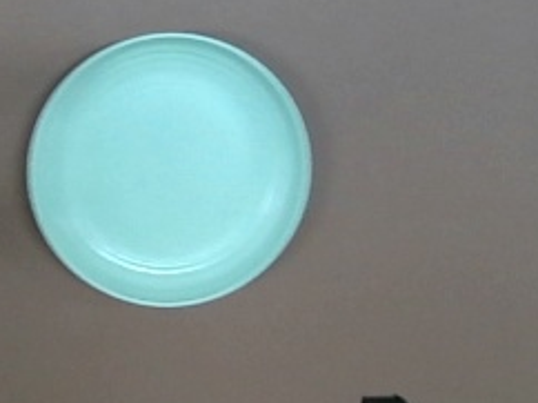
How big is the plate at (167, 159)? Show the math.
Physical size ≈ 20.0 cm
Edge pixels: (27, 170), (310, 170)
Size in the image = 310 − 27 = 283 px
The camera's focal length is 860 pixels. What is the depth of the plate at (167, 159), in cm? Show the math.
Distance from the camera = focal length × physical size ÷ size in the image = 860 × 20.0 ÷ 283 = 60.8 cm
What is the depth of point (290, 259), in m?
0.648
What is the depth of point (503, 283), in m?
0.662
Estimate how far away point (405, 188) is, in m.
0.644
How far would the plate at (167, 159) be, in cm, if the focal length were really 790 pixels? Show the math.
Distance from the camera = focal length × physical size ÷ size in the image = 790 × 20.0 ÷ 283 = 55.8 cm
